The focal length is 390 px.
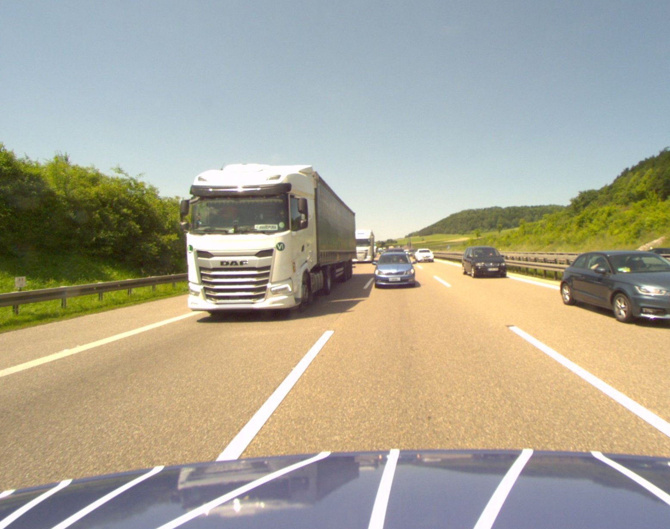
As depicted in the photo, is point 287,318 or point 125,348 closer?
point 125,348

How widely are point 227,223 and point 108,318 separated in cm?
433

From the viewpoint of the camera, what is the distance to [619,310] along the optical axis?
6882 mm

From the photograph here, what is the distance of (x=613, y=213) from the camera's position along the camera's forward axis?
5938 cm

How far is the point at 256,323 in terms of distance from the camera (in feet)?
32.0

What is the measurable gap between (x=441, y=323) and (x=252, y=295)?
167 inches

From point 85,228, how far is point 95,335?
37.0ft

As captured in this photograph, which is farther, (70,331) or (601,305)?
(70,331)

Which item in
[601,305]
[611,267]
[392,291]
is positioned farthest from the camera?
[392,291]

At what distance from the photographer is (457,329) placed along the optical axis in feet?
25.5

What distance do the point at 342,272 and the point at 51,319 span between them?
10167 mm

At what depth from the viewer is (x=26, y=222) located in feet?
53.1

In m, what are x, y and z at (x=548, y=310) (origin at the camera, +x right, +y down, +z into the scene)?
(5.43, 1.18, 9.21)

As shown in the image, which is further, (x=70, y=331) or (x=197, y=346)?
(x=70, y=331)

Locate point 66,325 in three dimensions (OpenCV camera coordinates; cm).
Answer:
(-644, 149, 1093)

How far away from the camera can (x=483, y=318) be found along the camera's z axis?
8749mm

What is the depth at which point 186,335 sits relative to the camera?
28.9 ft

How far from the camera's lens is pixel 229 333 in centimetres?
864

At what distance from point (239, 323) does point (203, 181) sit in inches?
133

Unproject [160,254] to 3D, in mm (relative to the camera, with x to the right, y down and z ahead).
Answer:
(-8372, -541, 21162)

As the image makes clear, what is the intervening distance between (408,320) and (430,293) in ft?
18.3

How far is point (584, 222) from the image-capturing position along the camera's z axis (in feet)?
228

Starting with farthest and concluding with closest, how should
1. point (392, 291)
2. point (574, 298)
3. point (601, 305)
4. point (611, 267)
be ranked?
point (392, 291) > point (611, 267) > point (574, 298) > point (601, 305)
